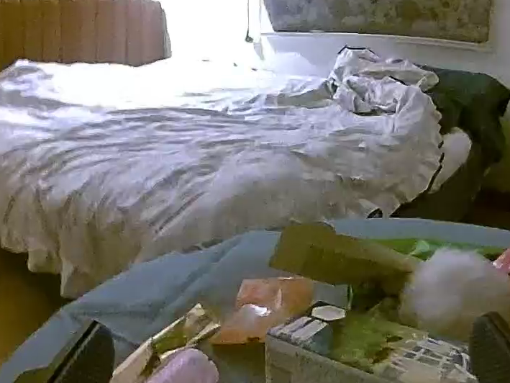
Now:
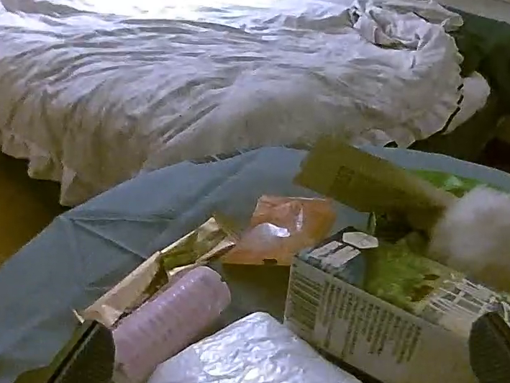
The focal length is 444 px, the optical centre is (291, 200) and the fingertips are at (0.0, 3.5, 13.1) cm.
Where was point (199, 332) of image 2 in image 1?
out of view
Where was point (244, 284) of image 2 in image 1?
[232, 361]
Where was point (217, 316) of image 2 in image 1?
out of view
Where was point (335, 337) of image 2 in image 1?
out of view
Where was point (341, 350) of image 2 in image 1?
out of view
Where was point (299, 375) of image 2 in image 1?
out of view
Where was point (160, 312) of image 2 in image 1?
out of view
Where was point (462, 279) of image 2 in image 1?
[423, 337]
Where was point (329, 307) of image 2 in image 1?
[302, 375]
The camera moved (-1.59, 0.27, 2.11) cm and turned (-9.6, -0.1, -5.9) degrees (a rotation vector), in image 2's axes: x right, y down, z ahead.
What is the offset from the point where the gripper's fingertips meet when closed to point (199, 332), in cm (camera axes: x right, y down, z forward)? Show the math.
In image 1: out of view, so can't triangulate
Depth ≈ 18.8 cm
Right of the camera ≈ -4.1 cm
Down from the camera ≈ 5.9 cm
From the fingertips = (right, down, depth) - fingertips = (-4.1, 5.9, 18.8) - (0.0, 3.5, 13.1) = (-4.1, 2.4, 5.7) cm
Would closing now pinch that exact spot? no
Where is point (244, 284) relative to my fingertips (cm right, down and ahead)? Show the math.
In image 1: (232, 361)
Lens distortion: too large to triangulate
Depth ≈ 23.3 cm
Right of the camera = (x - centre x) × depth / focal length = (244 - 291) × 23.3 / 444 = -2.5 cm
Down from the camera = (y - centre y) × depth / focal length = (284 - 200) × 23.3 / 444 = 4.4 cm
From the fingertips = (right, down, depth) - fingertips = (-2.5, 4.4, 23.3) - (0.0, 3.5, 13.1) = (-2.5, 0.9, 10.2) cm
Would closing now pinch that exact spot? no
